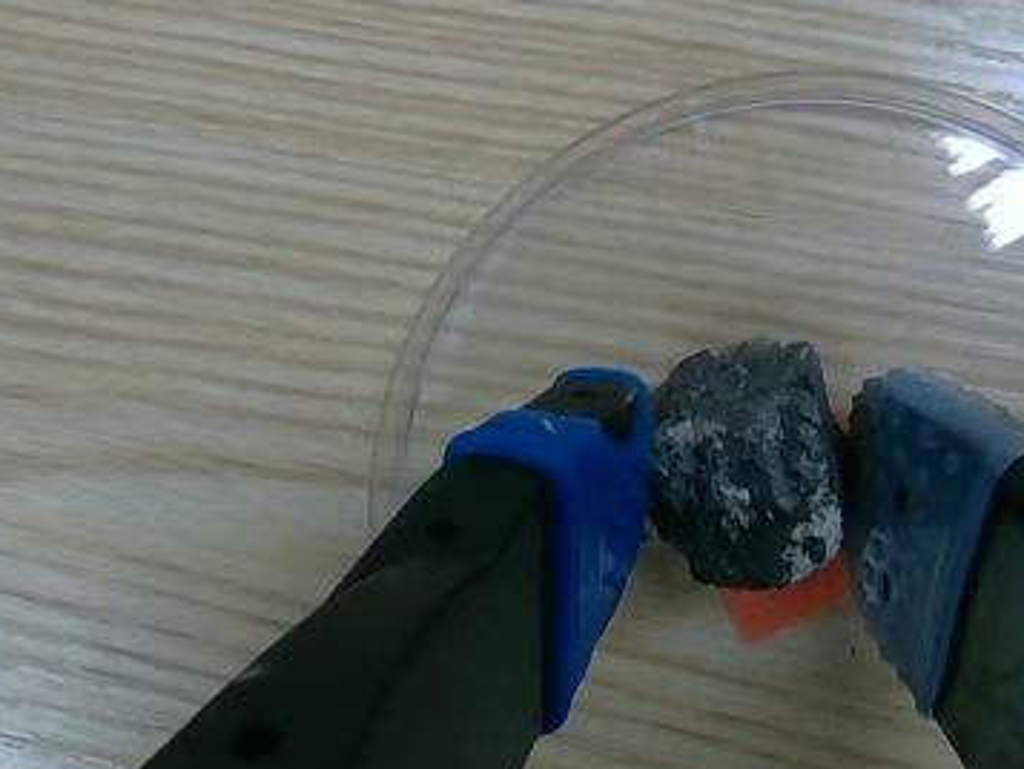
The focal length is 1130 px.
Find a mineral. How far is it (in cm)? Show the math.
Pixel: (744, 463)
Edges: (740, 343), (751, 589)
Size in the image = √((751 - 740)² + (589 - 343)²) = 246 px
Physical size ≈ 3.0 cm
Depth = focal length × physical size / size in the image = 1130 × 3.0 / 246 = 13.8 cm
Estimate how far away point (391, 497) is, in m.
0.14
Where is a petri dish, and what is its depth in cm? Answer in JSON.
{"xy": [557, 271], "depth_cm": 13.2}
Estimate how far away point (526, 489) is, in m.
0.11
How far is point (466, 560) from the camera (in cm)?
9.6
